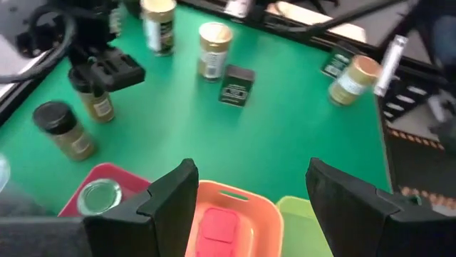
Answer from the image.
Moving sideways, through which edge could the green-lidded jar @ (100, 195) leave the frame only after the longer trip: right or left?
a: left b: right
b
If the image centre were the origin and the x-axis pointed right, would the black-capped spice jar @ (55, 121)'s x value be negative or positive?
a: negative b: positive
a
